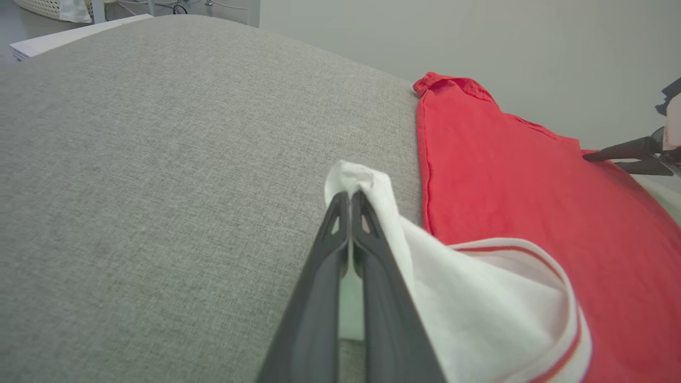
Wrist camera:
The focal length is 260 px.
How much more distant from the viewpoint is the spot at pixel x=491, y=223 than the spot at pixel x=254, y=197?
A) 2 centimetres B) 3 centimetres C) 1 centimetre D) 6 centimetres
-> B) 3 centimetres
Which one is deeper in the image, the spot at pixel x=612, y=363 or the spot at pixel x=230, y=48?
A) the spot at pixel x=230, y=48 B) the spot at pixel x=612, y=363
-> A) the spot at pixel x=230, y=48
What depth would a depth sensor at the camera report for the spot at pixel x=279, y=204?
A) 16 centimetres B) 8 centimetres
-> A) 16 centimetres
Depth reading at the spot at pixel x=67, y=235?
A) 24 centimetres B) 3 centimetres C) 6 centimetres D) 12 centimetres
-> D) 12 centimetres
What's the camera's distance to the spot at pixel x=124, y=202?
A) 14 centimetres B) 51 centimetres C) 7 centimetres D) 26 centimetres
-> A) 14 centimetres
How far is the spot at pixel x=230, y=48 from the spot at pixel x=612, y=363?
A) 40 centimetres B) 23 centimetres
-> A) 40 centimetres
